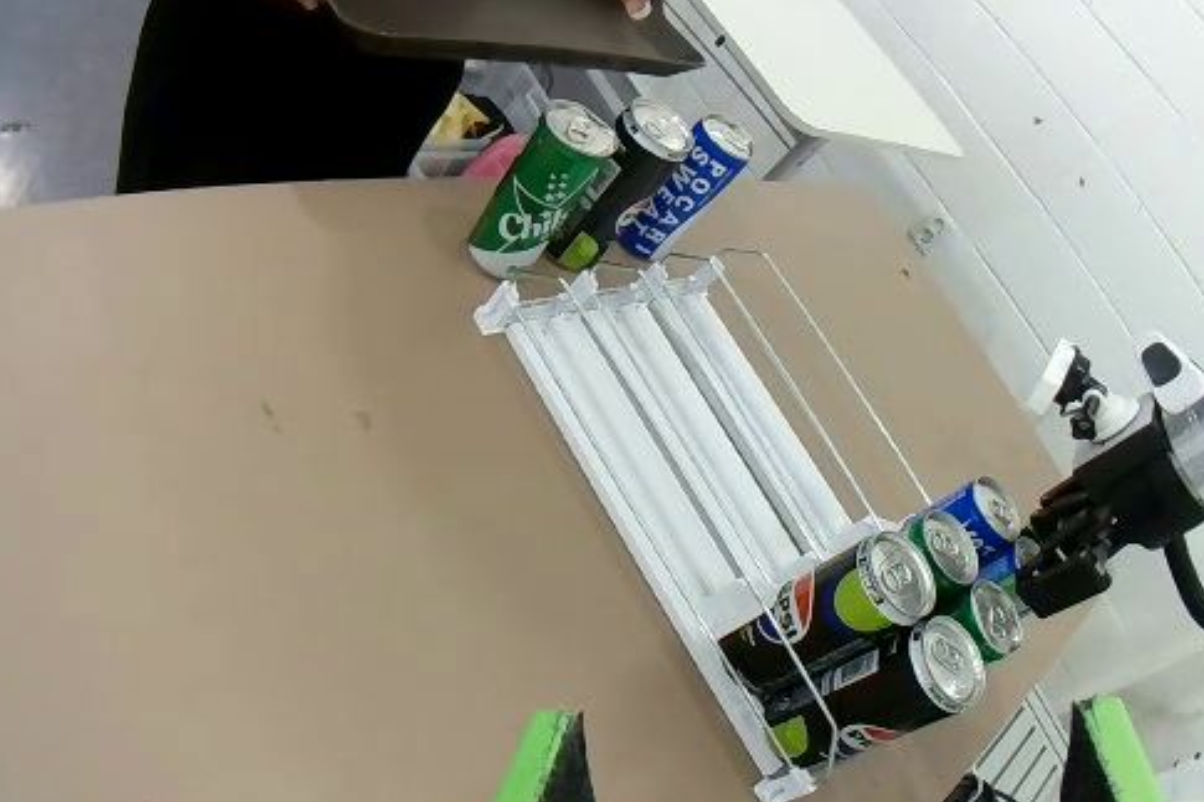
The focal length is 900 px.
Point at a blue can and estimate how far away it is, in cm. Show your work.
Location: (979, 507)
Edge pixels: (959, 489), (1009, 544)
Size in pixels = √((1009 − 959)² + (544 − 489)²) = 74 px
True size ≈ 5.2 cm
Distance = focal length × true size ÷ size in pixels = 900 × 5.2 ÷ 74 = 63.2 cm
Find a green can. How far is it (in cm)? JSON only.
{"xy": [989, 614], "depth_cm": 53.1}
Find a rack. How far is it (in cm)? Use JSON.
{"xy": [708, 482], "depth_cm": 64.1}
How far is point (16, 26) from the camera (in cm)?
140.3
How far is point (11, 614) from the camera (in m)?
0.32
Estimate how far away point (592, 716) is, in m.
0.49
